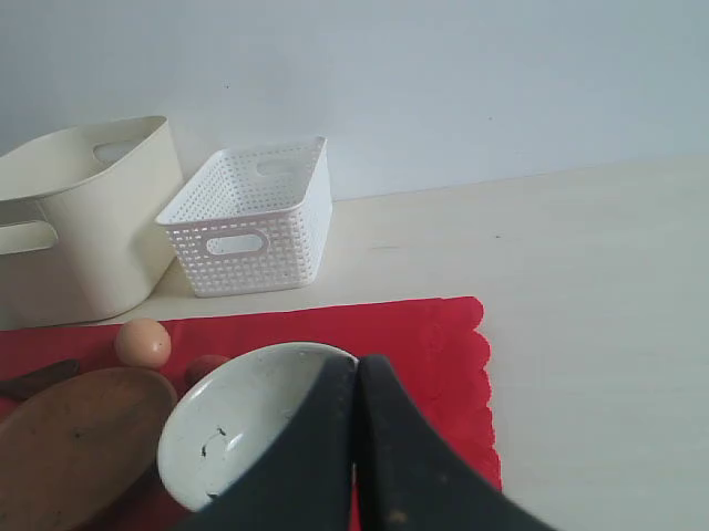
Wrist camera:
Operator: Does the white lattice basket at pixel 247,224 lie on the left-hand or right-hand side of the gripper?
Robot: left
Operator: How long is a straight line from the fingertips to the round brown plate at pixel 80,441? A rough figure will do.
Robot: 0.34 m
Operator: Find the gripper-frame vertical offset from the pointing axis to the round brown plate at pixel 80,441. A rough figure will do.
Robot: down 0.19 m
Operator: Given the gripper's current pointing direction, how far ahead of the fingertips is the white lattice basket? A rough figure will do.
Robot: 0.37 m
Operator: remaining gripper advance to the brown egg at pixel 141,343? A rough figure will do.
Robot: 0.28 m
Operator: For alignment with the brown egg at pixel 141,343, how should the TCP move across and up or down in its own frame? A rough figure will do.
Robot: left 0.17 m, down 0.16 m
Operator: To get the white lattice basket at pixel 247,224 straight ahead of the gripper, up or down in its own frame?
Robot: down
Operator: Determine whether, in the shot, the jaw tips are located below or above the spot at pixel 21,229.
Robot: below
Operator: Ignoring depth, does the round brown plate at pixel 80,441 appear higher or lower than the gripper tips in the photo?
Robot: lower
